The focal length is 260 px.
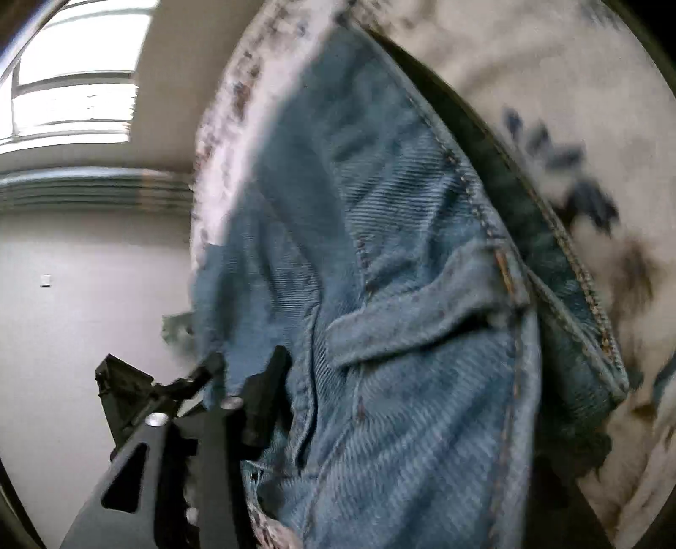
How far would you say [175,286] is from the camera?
1704 millimetres

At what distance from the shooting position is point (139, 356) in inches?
54.06

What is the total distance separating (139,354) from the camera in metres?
1.38

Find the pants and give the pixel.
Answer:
(422, 321)

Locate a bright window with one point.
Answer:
(71, 97)

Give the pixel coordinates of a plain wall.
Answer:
(84, 295)
